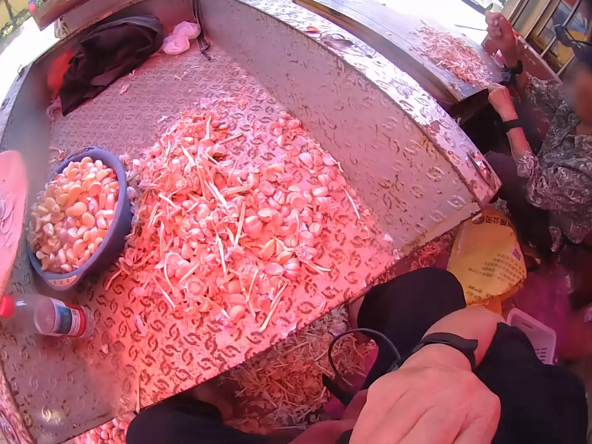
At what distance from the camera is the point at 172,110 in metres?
0.568

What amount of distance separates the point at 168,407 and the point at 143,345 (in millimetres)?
216

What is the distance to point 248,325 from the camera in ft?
1.276

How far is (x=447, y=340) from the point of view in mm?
172

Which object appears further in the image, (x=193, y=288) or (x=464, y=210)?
(x=193, y=288)

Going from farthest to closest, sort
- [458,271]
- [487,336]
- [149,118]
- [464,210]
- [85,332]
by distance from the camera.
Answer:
[458,271] > [149,118] > [85,332] > [464,210] > [487,336]

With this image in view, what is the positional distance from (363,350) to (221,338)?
49.0 centimetres

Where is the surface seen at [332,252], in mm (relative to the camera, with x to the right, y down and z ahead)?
(66, 54, 452)

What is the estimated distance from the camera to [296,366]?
0.608 meters

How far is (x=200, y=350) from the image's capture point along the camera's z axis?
0.365 metres

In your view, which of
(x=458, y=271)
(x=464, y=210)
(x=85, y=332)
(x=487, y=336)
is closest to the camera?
(x=487, y=336)

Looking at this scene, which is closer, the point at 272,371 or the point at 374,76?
the point at 374,76

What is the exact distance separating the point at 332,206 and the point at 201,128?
0.336 meters

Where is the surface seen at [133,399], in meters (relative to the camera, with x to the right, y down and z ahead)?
(-0.291, 0.319, 0.310)

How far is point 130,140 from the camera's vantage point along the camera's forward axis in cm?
52.3

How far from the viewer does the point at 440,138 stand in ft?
0.968

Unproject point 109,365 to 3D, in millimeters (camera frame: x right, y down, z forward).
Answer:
(-351, 268, 330)

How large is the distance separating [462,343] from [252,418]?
712 mm

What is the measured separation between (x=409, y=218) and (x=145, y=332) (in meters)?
0.501

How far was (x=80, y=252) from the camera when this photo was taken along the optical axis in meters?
0.319

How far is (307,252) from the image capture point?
0.429 metres

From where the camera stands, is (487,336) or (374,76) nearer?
(487,336)

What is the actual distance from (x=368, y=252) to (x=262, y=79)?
0.503m
